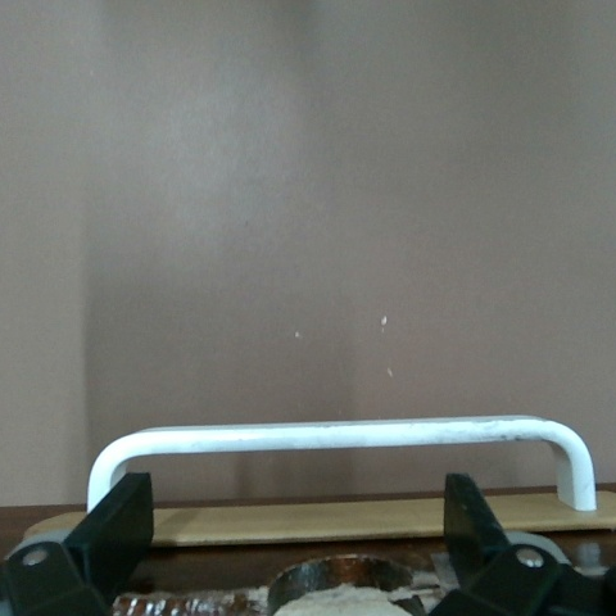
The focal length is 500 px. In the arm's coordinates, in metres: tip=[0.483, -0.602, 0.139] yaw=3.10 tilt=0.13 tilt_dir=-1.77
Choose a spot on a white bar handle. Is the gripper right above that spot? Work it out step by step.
White bar handle: pixel (338, 436)
Going straight down, the gripper lands at: (309, 422)
Error right in the image ≈ 0.014 m
Error up in the image ≈ 0.020 m, ignoring height (the point only appears below the landing spot because of the viewpoint)
Image right, in the arm's axes = (cos(yaw), sin(yaw)) = (cos(3.10), sin(3.10)) = (-0.999, 0.042)
Image up, in the arm's axes = (-sin(yaw), cos(yaw)) = (-0.042, -0.999)
Move = error right · image right + error up · image up = 0.014 · (-0.999, 0.042) + 0.020 · (-0.042, -0.999) = (-0.015, -0.019) m
Target = tip + move = (0.483, -0.602) + (-0.015, -0.019) = (0.468, -0.621) m
Length of the move = √((-0.015)² + (-0.019)²) = 0.024 m
Lined up (within 0.02 m)? 0.024 ≥ 0.02, so no
